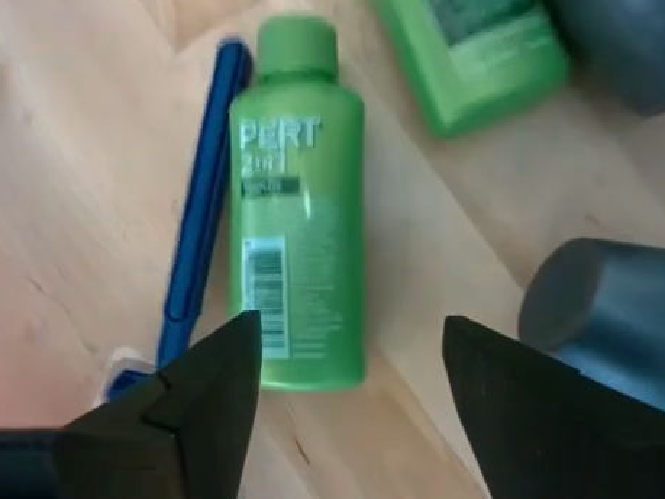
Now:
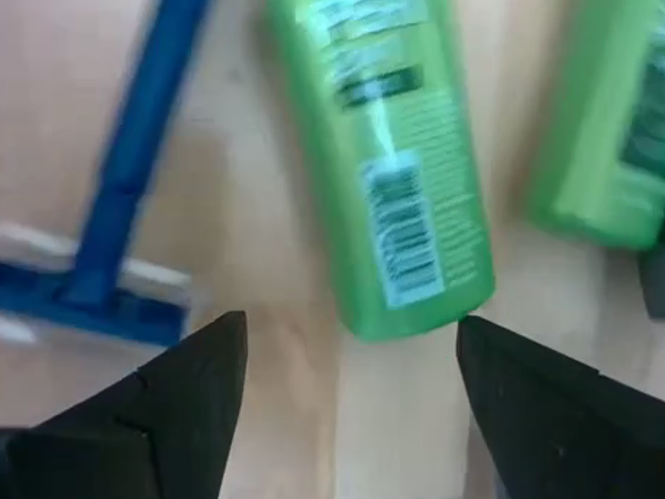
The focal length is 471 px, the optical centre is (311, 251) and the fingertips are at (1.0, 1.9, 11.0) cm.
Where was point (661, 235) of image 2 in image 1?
[569, 48]
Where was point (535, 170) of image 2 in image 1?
[417, 99]
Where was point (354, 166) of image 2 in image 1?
[241, 241]
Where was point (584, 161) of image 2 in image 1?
[432, 69]
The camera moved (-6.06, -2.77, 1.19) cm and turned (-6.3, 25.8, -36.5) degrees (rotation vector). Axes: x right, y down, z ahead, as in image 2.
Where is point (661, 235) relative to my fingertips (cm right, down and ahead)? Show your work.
In image 1: (569, 48)
Lens distortion: small
Corrected for the turn = (569, 48) rotated by (6.3, -25.8, 36.5) degrees = (423, 137)
Parallax in x = 423 - 661 = -238 px
Pixels from centre = 423 - 311 = 112 px
Depth = (focal length · move right - pixels from centre · move ahead) / parallax = (471 · (-6.06) - 112 · 1.19) / (-238) = (-2854.26 - 133.28) / (-238) = -2987.54 / (-238) = 12.6 cm
Right of the camera = (x - centre x) · depth / focal length = (661 - 311) · 12.6 / 471 = 9.4 cm
Down from the camera = (y - centre y) · depth / focal length = (235 - 251) · 12.6 / 471 = -0.4 cm
From the fingertips = (right, down, depth) - fingertips = (9.4, -0.4, 12.6) - (1.0, 1.9, 11.0) = (8.4, -2.3, 1.6) cm
Is that point where the fingertips would close? no
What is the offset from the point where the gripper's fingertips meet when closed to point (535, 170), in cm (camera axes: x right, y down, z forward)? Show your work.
In image 1: (417, 99)
Lens distortion: small
Corrected for the turn = (417, 99) rotated by (6.3, -25.8, 36.5) degrees = (302, 78)
Parallax in x = 302 - 535 = -233 px
Pixels from centre = 302 - 311 = -9 px
Depth = (focal length · move right - pixels from centre · move ahead) / parallax = (471 · (-6.06) - (-9) · 1.19) / (-233) = (-2854.26 - (-10.71)) / (-233) = -2843.55 / (-233) = 12.2 cm
Right of the camera = (x - centre x) · depth / focal length = (535 - 311) · 12.2 / 471 = 5.8 cm
Down from the camera = (y - centre y) · depth / focal length = (170 - 251) · 12.2 / 471 = -2.1 cm
From the fingertips = (right, down, depth) - fingertips = (5.8, -2.1, 12.2) - (1.0, 1.9, 11.0) = (4.8, -4.0, 1.2) cm
Is that point where the fingertips would close? no
